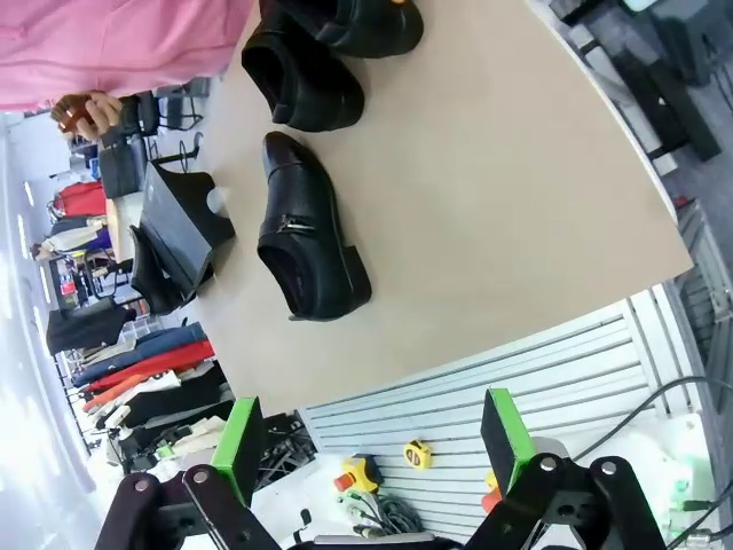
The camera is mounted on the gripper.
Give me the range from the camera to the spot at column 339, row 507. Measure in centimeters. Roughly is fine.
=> 98 centimeters
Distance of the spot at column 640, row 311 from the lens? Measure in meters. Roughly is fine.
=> 0.39 meters
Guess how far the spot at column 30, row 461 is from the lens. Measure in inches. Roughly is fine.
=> 126 inches
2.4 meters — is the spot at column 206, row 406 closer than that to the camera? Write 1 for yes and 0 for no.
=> 1
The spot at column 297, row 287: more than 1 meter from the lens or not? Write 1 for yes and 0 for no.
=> 0
